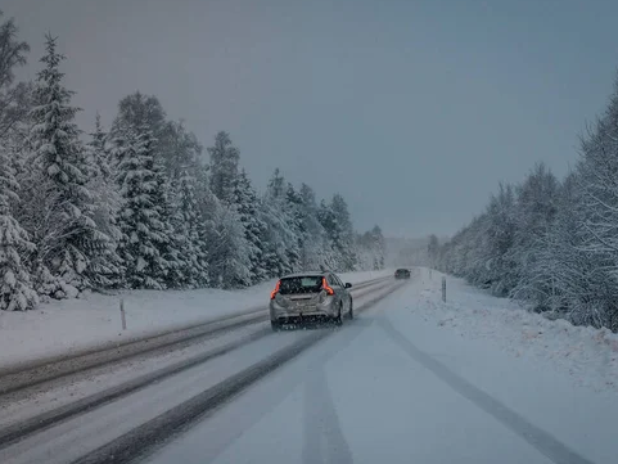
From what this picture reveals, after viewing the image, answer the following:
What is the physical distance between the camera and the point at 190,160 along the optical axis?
134 feet

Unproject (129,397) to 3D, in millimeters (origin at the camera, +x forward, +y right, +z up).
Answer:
(6800, -2560, -2359)

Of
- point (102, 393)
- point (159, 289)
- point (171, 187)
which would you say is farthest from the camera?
point (171, 187)

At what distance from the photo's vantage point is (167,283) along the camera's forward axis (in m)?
30.4

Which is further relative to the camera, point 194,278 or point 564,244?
point 194,278

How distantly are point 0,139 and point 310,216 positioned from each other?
162 ft

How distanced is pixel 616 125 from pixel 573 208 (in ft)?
11.4

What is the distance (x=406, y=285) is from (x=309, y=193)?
33.0 m

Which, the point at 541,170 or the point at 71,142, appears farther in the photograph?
the point at 541,170

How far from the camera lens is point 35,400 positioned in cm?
692

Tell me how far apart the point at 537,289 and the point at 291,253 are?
33.7m

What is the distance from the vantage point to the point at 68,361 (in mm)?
10327

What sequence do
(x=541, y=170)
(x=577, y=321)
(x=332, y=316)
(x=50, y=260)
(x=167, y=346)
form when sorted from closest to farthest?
(x=167, y=346), (x=332, y=316), (x=577, y=321), (x=50, y=260), (x=541, y=170)

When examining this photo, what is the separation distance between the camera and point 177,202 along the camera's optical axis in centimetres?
3249

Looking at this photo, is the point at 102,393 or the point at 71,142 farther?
the point at 71,142

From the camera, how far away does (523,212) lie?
42.9 m

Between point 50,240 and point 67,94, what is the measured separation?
6.64 meters

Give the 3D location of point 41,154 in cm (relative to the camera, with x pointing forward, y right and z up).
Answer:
(2073, -1153, 332)

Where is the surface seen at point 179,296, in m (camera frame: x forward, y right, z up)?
(27.61, -7.48, -3.71)

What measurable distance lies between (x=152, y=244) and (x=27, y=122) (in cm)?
912

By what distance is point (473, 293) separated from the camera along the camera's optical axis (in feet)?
153

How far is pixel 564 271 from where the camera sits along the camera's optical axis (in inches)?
714

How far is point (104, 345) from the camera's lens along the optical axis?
42.4 feet
